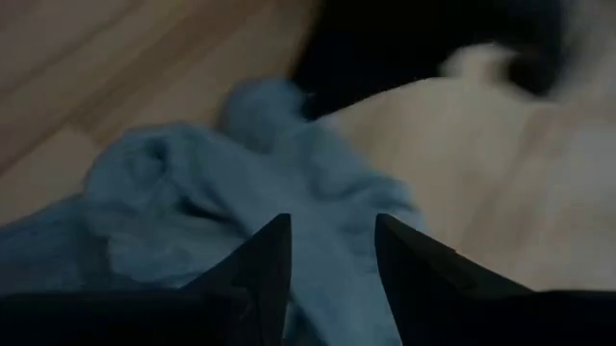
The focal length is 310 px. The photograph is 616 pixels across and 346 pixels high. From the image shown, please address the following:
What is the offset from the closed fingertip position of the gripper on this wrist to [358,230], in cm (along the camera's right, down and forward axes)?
(2.2, 1.7, 9.7)

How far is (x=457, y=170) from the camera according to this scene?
261mm

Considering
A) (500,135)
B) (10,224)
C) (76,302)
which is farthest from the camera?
(500,135)

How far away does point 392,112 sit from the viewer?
24.7 centimetres

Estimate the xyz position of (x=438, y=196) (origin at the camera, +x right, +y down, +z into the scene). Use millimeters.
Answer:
(103, 16, 251)

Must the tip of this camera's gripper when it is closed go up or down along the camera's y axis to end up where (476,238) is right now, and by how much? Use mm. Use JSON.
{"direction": "down", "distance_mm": 33}

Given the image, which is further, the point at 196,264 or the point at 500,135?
the point at 500,135

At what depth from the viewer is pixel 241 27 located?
214 millimetres

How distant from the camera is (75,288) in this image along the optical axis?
0.513 ft

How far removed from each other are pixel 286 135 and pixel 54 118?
0.129 metres

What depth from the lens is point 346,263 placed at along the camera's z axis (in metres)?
0.196

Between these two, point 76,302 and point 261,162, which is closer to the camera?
point 76,302

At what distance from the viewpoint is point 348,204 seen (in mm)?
206

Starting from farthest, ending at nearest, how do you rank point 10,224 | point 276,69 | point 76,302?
point 276,69 > point 10,224 > point 76,302

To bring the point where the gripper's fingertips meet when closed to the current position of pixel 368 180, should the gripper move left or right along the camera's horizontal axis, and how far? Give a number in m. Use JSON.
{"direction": "right", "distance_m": 0.029}

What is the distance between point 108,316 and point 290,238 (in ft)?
0.195

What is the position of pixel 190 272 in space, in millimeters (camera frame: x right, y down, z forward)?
(-63, 51, 164)

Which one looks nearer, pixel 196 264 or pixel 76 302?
pixel 76 302

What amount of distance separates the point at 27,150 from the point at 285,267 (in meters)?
0.167

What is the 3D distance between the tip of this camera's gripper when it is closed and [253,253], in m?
0.042

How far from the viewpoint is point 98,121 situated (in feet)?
0.579

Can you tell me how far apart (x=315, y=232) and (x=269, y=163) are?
5.1 centimetres

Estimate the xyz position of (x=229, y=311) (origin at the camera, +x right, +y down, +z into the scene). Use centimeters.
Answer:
(-1.2, 2.0, 4.5)

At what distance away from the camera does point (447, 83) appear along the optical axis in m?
0.271

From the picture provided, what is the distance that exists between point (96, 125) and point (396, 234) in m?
0.177

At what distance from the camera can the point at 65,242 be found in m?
0.161

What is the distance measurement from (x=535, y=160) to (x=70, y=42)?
1.242 ft
